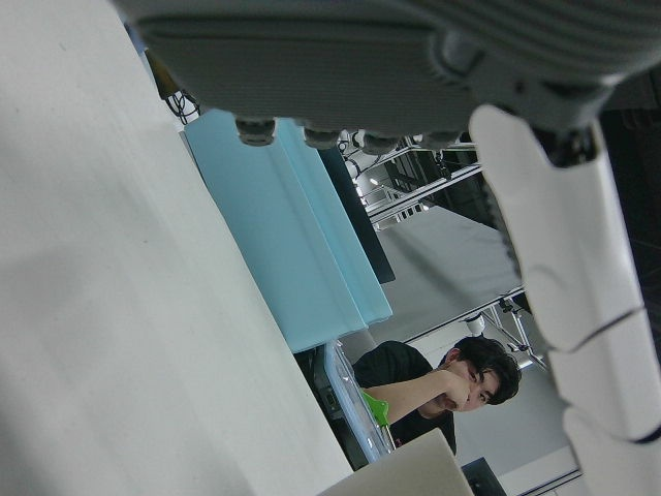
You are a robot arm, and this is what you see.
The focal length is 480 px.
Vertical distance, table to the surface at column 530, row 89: 5 in
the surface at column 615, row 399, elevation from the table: 5 in
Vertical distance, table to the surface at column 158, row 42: 3 in
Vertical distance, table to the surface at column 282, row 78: 4 in
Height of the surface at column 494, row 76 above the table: 5 in
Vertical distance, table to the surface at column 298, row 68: 4 in
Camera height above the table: 4 in
